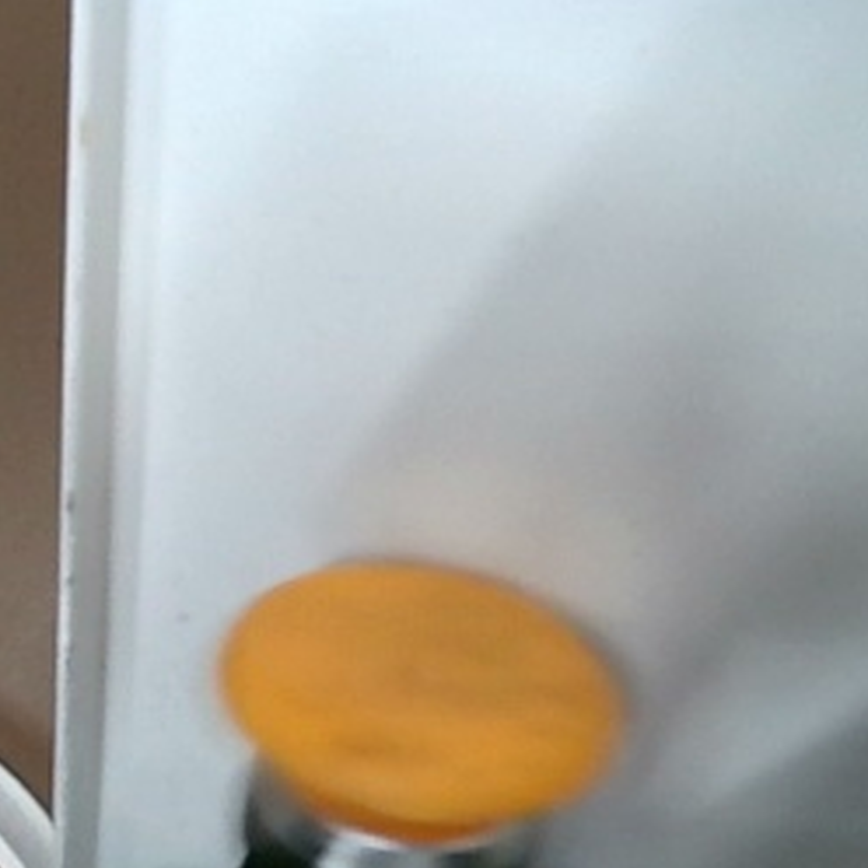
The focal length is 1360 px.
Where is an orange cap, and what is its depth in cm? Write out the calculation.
Position in the image: (421, 705)
Edge pixels: (229, 700), (621, 700)
Size in pixels = 621 - 229 = 392 px
Physical size: about 4.3 cm
Depth = focal length * physical size / size in pixels = 1360 * 4.3 / 392 = 14.9 cm
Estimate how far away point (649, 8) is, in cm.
14.1
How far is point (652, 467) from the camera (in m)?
0.16
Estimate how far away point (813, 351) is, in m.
0.15
